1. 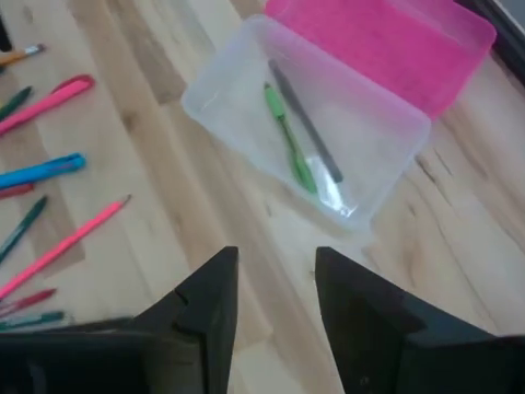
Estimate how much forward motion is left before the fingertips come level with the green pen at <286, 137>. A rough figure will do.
27 cm from the fingertips.

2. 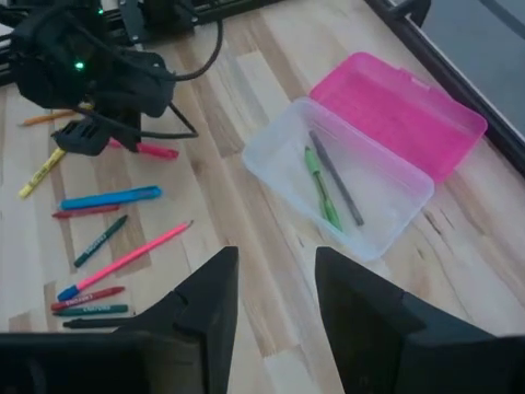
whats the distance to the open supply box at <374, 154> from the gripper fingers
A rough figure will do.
Something like 40 cm.

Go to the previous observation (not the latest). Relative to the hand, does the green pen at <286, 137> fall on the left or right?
My answer: right.

